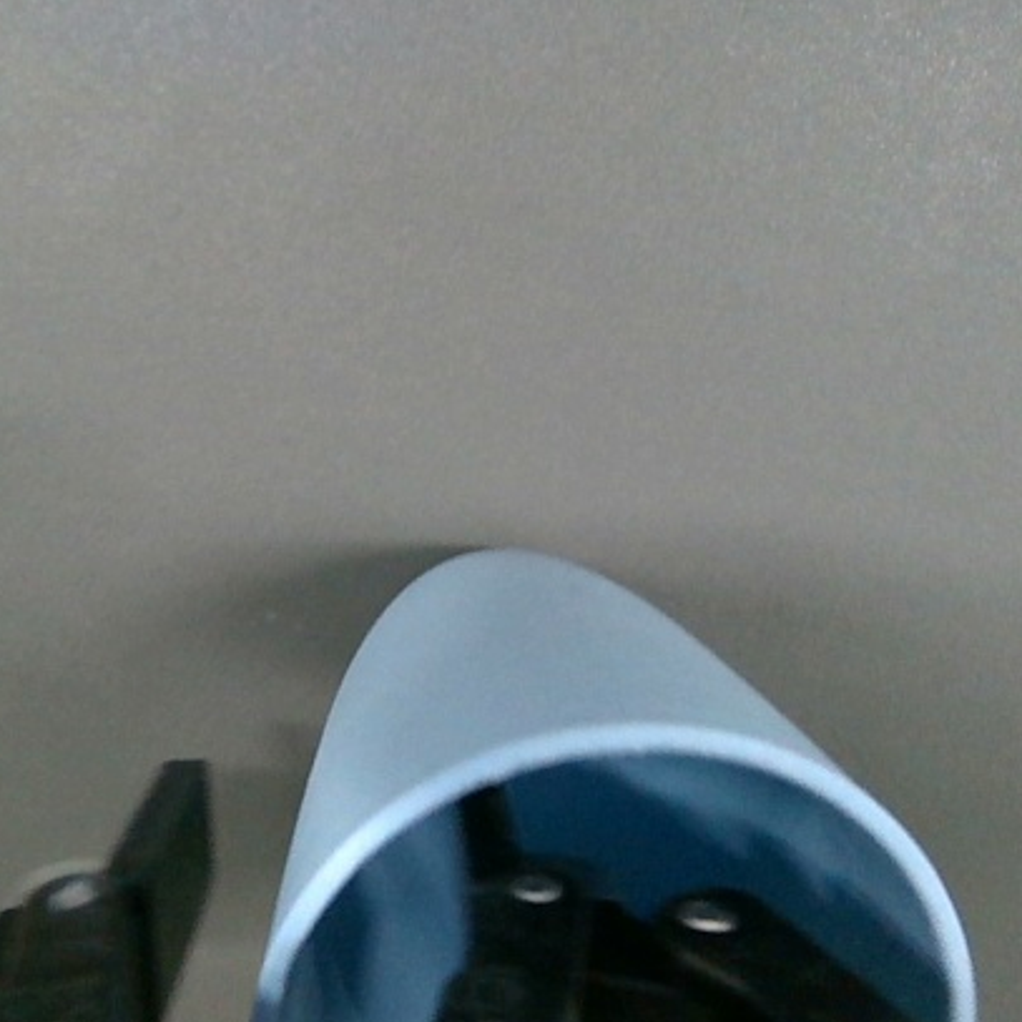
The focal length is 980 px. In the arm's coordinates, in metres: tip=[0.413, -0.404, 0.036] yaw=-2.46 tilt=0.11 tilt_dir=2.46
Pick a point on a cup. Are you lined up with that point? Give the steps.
Cup: at (513, 651)
Spot straight below the gripper: (330, 855)
Gap right in the picture ≈ 0.028 m
Gap up in the picture ≈ 0.042 m
Picture right, in the arm's axes = (cos(yaw), sin(yaw)) = (cos(-2.46), sin(-2.46)) = (-0.777, -0.630)
Picture up, in the arm's axes = (-sin(yaw), cos(yaw)) = (0.630, -0.777)
Move = gap right × picture right + gap up × picture up = 0.028 × (-0.777, -0.630) + 0.042 × (0.630, -0.777) = (0.005, -0.050) m
Target = tip + move = (0.413, -0.404) + (0.005, -0.050) = (0.418, -0.454) m
Distance to move = √(0.005² + (-0.050)²) = 0.050 m
Lined up (within 0.02 m)? 0.050 ≥ 0.02, so no
